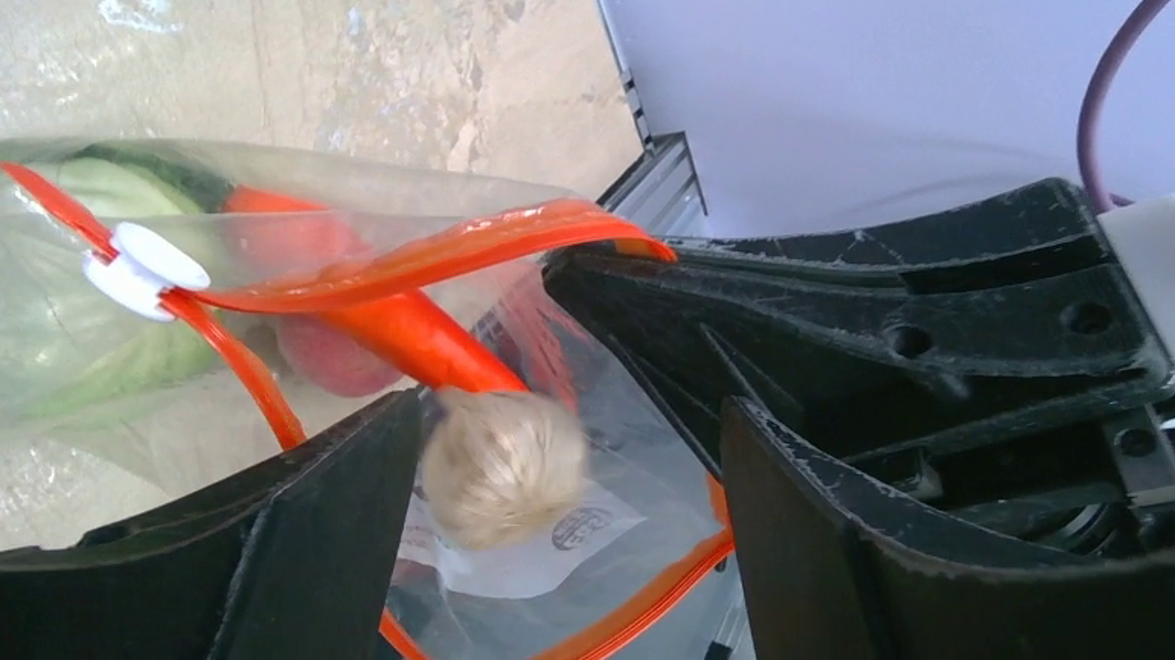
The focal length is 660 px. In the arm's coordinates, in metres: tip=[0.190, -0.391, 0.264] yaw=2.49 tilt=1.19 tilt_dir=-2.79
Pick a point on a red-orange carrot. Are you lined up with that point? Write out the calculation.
Red-orange carrot: pixel (406, 331)
Where the gripper would land, going straight down: (142, 365)
Offset right in the picture ≈ -0.009 m (as if seen from straight overhead; perspective puts the point's pixel right of the landing spot)
Offset up in the picture ≈ 0.017 m
Picture right, in the arm's axes = (cos(yaw), sin(yaw)) = (cos(2.49), sin(2.49)) = (-0.795, 0.606)
Picture up, in the arm's axes = (-sin(yaw), cos(yaw)) = (-0.606, -0.795)
Move = offset right · picture right + offset up · picture up = -0.009 · (-0.795, 0.606) + 0.017 · (-0.606, -0.795) = (-0.003, -0.019) m
Target = tip + move = (0.190, -0.391) + (-0.003, -0.019) = (0.187, -0.410) m
Distance to move = √((-0.003)² + (-0.019)²) = 0.019 m
Lined up (within 0.02 m)? 0.019 < 0.02, so yes
